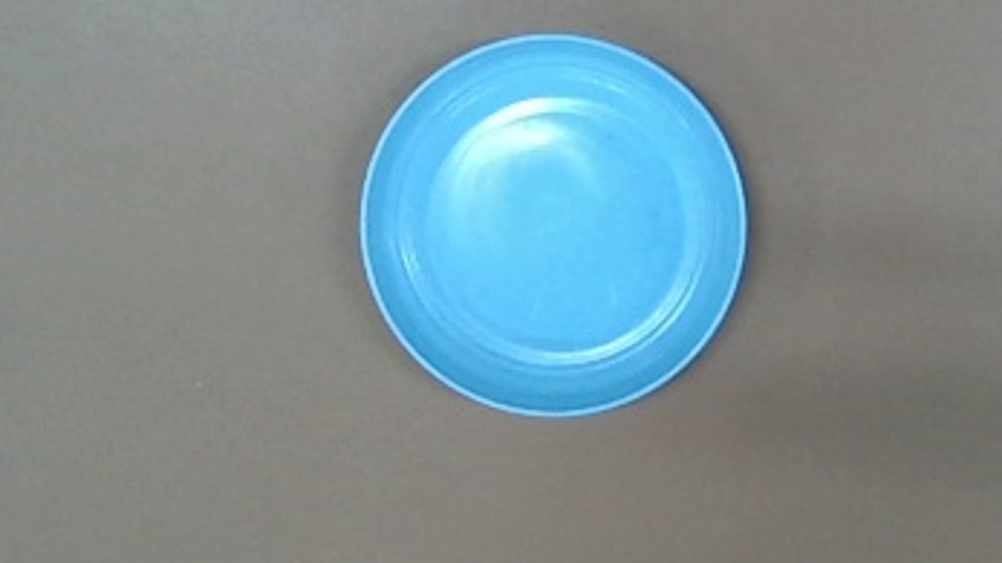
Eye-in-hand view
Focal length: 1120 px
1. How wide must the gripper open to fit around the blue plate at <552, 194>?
0.198 m.
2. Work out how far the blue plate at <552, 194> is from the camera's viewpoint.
0.598 m.
